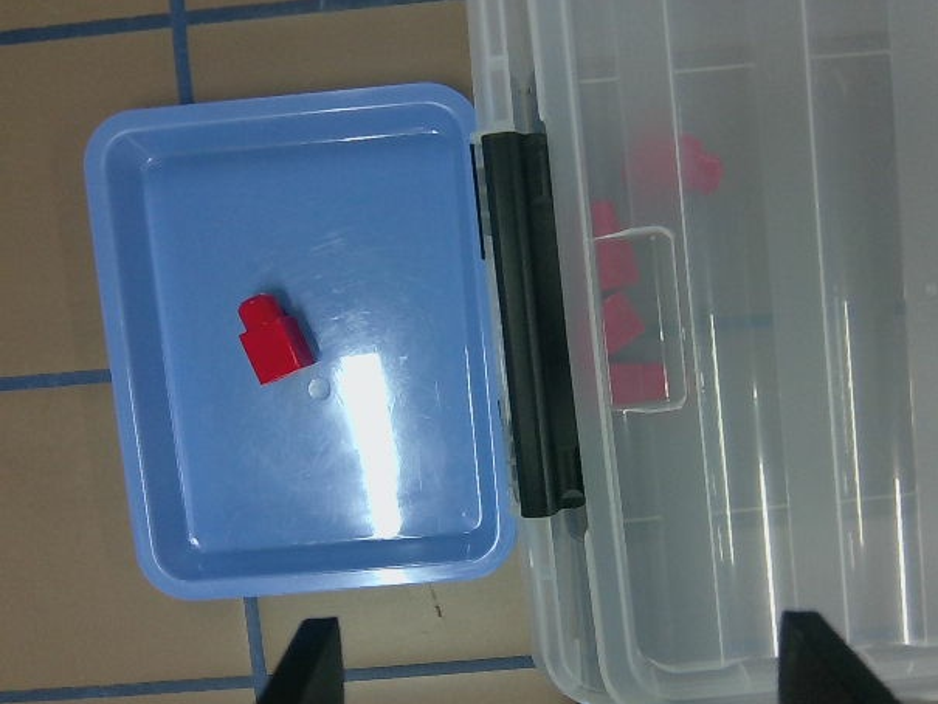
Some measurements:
Q: What planar move lines the claw up with the red block at 276,349, no forward motion?
A: 164mm to the left; 36mm up
Q: From the tips of the fingers, how far forward along the approach axis is the red block at 276,349?
A: 326mm
